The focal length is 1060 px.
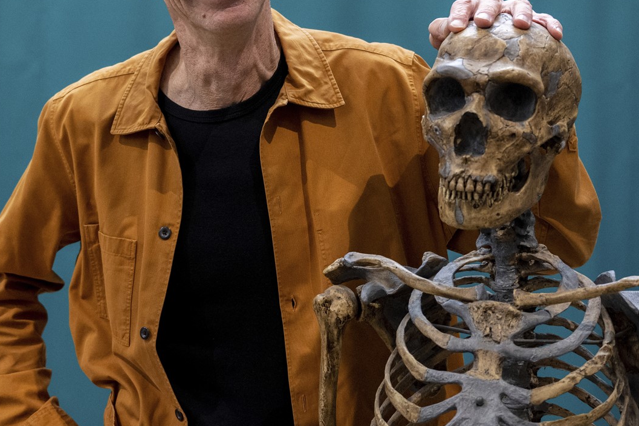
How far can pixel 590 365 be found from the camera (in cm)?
122

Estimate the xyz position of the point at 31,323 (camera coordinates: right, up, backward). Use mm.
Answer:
(-507, -195, -1860)

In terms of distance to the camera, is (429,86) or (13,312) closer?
(429,86)

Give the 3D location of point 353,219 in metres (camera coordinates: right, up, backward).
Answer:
(0.05, -0.01, -1.61)

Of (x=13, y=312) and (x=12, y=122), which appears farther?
(x=12, y=122)

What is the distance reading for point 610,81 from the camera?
256 centimetres

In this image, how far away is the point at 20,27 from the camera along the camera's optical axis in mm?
2651

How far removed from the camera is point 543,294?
1.28 meters

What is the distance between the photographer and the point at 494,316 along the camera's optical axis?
127 centimetres

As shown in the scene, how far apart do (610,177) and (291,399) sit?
128 cm

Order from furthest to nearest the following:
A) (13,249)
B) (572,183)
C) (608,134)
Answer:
(608,134)
(13,249)
(572,183)

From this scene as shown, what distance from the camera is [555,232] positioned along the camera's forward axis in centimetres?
155

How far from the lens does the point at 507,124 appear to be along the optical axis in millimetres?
1295

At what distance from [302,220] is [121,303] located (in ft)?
1.09

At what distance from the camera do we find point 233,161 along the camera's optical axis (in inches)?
65.1

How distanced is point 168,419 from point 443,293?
59cm

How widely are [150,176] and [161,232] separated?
0.30 feet

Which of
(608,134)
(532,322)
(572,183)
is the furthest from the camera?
(608,134)

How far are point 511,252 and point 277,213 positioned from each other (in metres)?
0.40

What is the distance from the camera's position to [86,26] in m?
2.64

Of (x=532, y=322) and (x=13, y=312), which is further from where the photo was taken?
(x=13, y=312)

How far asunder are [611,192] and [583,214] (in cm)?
113

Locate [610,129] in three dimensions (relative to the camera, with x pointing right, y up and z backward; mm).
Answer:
(691, 200, -2569)
